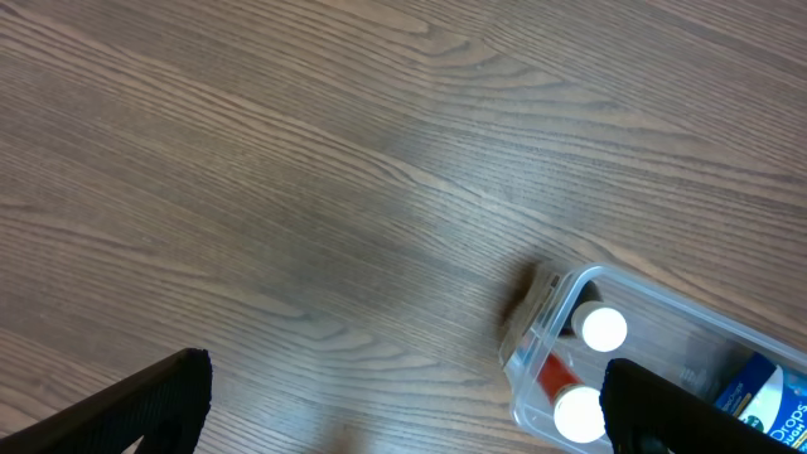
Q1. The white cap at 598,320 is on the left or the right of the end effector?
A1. right

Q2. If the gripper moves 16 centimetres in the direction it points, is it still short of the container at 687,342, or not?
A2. yes

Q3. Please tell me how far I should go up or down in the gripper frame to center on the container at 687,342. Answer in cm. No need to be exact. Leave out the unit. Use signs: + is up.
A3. -19

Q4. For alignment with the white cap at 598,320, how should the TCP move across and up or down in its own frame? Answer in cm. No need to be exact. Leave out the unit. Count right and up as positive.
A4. [13, -10]

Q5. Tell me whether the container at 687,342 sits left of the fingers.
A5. no

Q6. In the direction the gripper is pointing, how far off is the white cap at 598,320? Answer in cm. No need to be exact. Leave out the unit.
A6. 14

